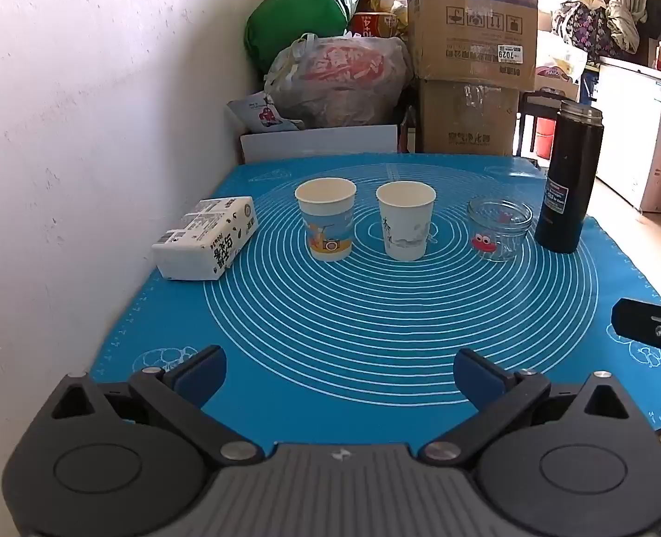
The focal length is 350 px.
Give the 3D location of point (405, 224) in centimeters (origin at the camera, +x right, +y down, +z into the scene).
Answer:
(8.1, -4.7, 36.6)

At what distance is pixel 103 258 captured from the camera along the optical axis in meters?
0.333

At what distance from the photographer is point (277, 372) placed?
286 mm

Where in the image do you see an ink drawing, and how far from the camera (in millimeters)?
(405, 220), 362 millimeters

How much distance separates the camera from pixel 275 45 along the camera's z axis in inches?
29.45

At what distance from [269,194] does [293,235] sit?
6.31 inches

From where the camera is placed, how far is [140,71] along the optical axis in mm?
369

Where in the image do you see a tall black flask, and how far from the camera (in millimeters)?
(569, 175), 329 millimeters

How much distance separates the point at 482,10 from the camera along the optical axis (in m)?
0.494

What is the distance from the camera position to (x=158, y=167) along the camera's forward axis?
44.6 centimetres

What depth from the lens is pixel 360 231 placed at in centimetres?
46.2

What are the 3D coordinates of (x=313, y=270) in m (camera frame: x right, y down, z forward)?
(-0.020, 0.003, 0.401)

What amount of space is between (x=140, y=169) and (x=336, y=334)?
335mm

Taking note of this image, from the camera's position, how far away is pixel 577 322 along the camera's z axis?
28.5cm

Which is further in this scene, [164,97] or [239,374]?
[164,97]

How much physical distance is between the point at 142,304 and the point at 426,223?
345mm

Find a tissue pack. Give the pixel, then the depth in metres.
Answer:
(205, 238), 0.371 metres

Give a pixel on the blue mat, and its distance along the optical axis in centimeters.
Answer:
(365, 317), 33.2 centimeters

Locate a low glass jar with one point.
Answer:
(500, 229)

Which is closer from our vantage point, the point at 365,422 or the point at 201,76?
the point at 365,422

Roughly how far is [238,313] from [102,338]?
0.166 metres

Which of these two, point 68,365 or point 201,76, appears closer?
point 68,365
